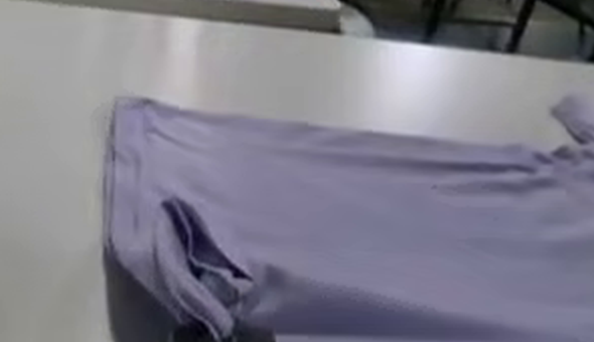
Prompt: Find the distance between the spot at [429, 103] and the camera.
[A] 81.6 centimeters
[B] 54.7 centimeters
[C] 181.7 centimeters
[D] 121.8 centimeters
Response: B

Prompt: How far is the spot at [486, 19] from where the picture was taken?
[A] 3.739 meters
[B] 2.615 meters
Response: A

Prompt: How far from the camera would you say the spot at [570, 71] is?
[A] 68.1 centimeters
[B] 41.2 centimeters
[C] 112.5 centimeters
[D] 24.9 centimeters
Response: A

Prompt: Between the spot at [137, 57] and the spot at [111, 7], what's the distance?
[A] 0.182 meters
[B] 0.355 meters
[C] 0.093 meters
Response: A

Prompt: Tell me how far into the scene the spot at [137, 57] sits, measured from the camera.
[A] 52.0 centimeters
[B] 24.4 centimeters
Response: A

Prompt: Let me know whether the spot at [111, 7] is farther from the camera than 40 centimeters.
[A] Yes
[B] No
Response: A

